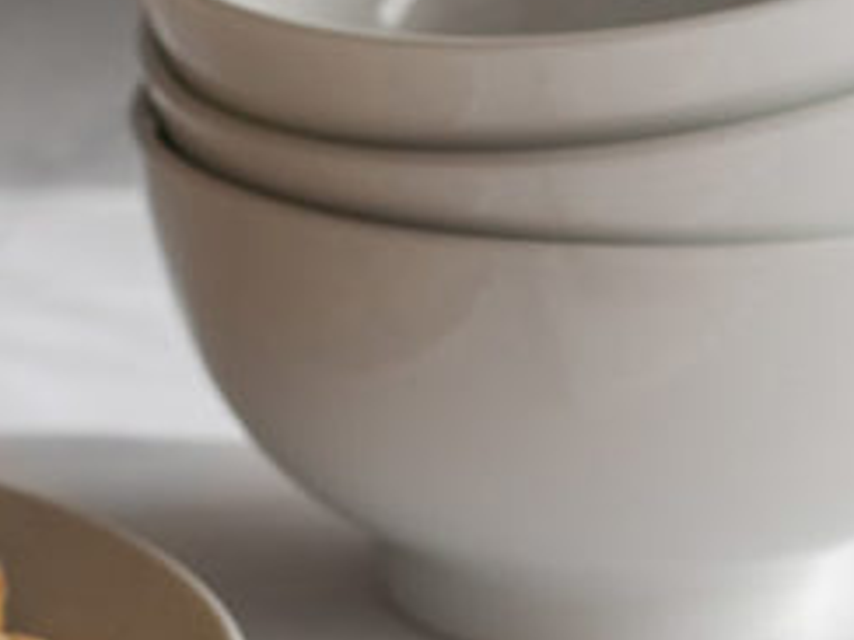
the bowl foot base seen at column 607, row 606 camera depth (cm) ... 67.3
